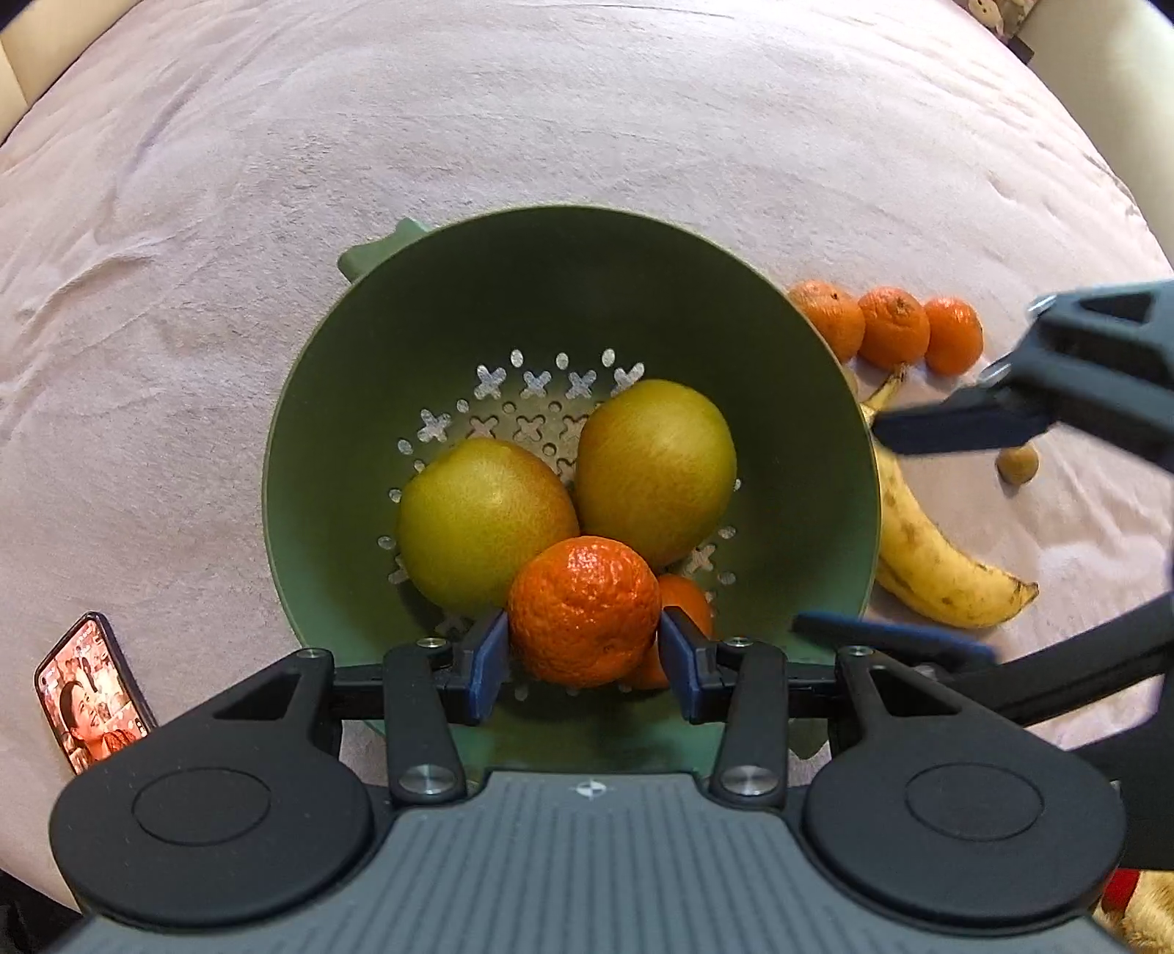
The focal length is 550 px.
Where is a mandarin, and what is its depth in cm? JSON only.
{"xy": [585, 604], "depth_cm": 14.5}
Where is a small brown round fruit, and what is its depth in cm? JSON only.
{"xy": [1017, 465], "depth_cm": 25.3}
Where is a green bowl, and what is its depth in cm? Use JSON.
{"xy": [503, 323], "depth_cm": 22.3}
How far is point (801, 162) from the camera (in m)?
0.327
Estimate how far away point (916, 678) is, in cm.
8.2
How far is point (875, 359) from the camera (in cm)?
26.9
